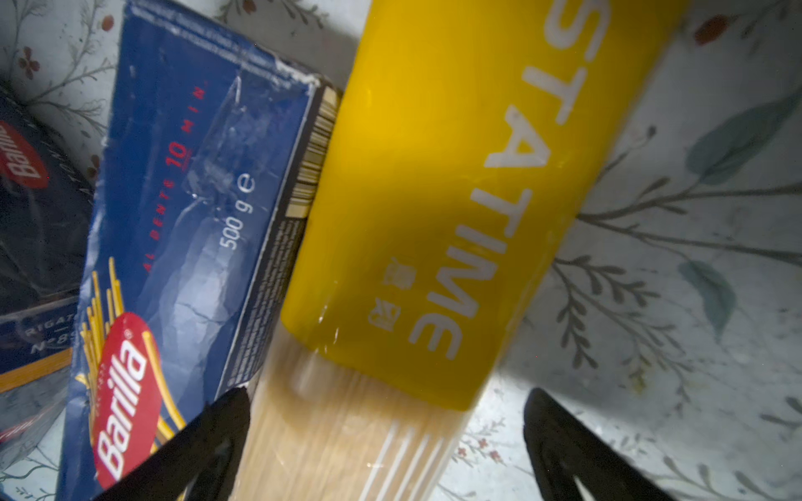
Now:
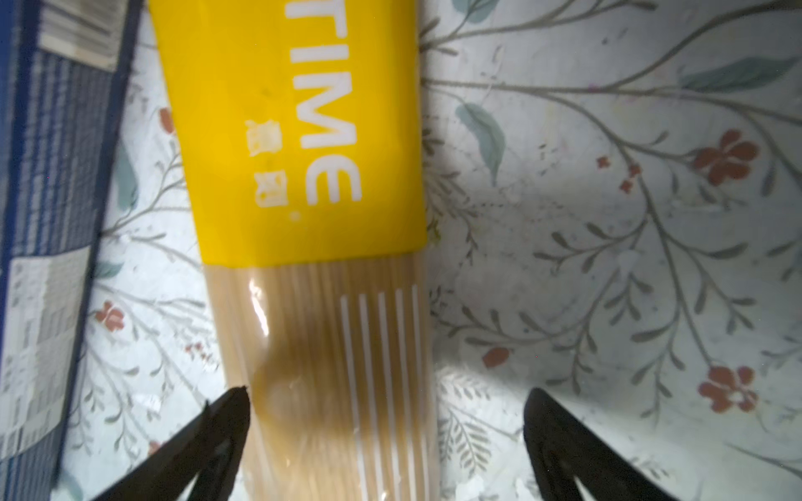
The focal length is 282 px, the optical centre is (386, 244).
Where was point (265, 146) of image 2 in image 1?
moved
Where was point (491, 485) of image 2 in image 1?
out of view
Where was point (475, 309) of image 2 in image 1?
[680, 462]
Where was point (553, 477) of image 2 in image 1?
on the gripper
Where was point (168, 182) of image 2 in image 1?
hidden
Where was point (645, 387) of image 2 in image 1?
out of view
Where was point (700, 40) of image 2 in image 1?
out of view
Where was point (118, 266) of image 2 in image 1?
hidden
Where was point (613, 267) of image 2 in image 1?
out of view
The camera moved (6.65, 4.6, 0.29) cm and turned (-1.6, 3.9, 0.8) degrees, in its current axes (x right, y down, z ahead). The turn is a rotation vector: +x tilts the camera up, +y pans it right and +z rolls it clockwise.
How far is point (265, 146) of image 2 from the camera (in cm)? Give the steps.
Same point in image 1: it moved, so can't triangulate
Estimated depth ≈ 7.8 cm
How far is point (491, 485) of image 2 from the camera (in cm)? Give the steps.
Same point in image 1: out of view, so can't triangulate
Estimated depth ≈ 12.1 cm
